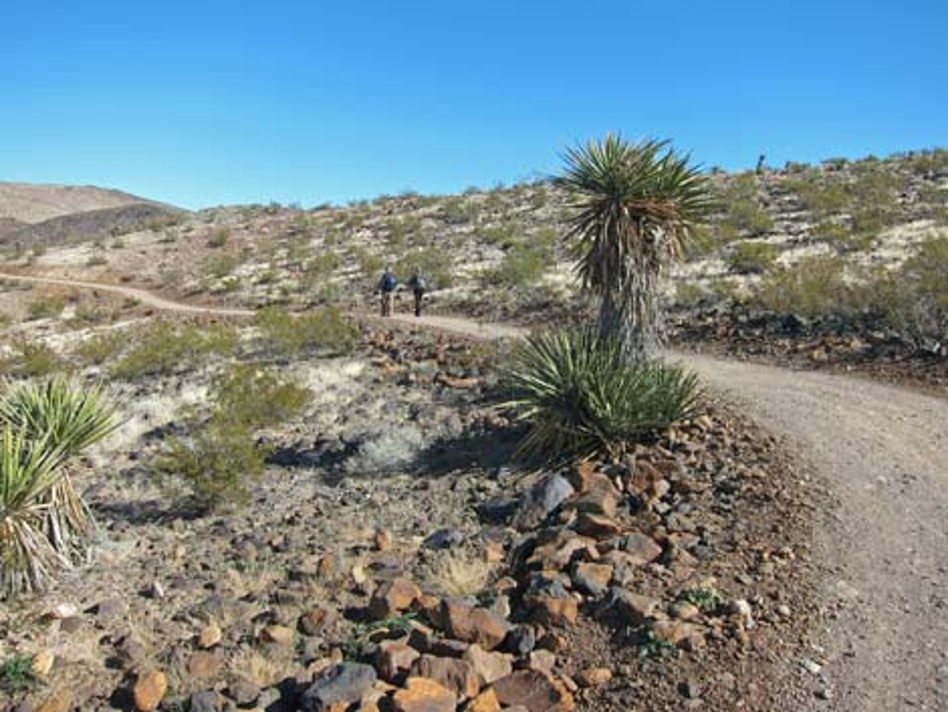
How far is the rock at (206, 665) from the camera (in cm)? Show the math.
Edges: (187, 665), (221, 665)
Actual size ~ 28.8 cm
Apparent size = 221 - 187 = 34 px
Focal length ~ 820 px
Distance from the camera = focal length * actual size / apparent size = 820 * 28.8 / 34 = 694.6 cm
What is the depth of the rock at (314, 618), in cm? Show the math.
Edges: (298, 620), (332, 620)
Actual size ~ 31.0 cm
Apparent size = 332 - 298 = 34 px
Distance from the camera = focal length * actual size / apparent size = 820 * 31.0 / 34 = 747.6 cm
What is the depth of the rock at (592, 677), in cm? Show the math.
Edges: (577, 679), (612, 674)
Actual size ~ 26.1 cm
Apparent size = sqrt((612 - 577)**2 + (679 - 674)**2) = 35 px
Distance from the camera = focal length * actual size / apparent size = 820 * 26.1 / 35 = 611.5 cm
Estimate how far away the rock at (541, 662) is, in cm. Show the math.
Edges: (527, 657), (555, 666)
Actual size ~ 22.4 cm
Apparent size = sqrt((555 - 527)**2 + (666 - 657)**2) = 29 px
Distance from the camera = focal length * actual size / apparent size = 820 * 22.4 / 29 = 633.4 cm
